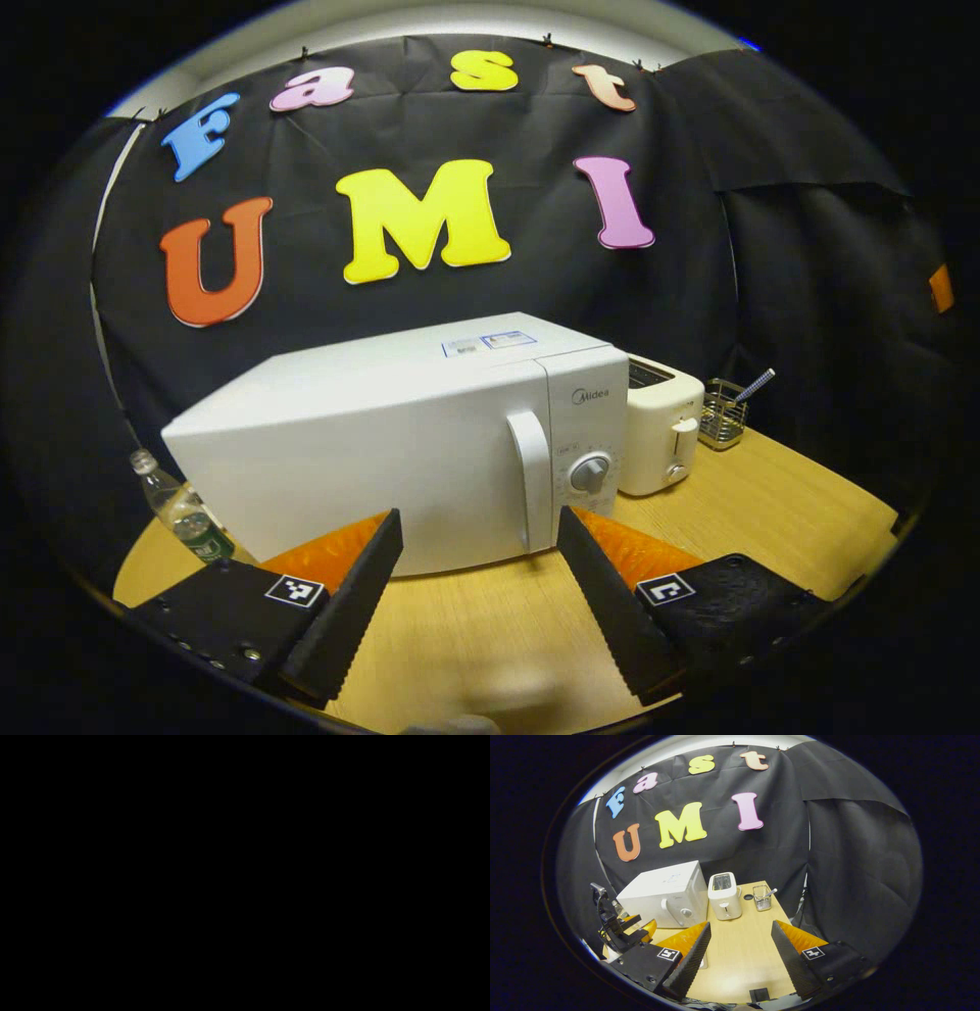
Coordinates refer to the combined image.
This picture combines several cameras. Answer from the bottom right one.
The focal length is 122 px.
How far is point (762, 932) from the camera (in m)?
0.45
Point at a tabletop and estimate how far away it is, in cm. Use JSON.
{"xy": [743, 957], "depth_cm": 34.4}
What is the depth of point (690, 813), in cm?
68.7
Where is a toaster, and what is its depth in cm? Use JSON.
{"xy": [724, 895], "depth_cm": 47.6}
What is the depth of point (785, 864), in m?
0.87
